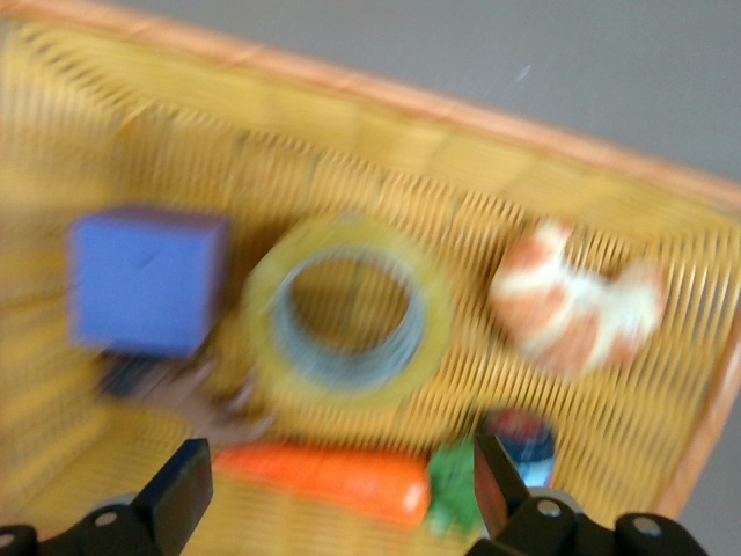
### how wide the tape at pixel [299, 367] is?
4.3 in

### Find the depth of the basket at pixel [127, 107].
9.4 in

